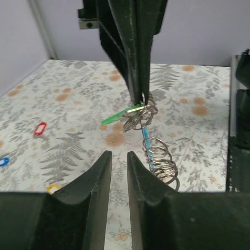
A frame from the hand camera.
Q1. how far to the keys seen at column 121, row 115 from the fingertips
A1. The distance from the fingertips to the keys seen at column 121, row 115 is 0.035 meters.

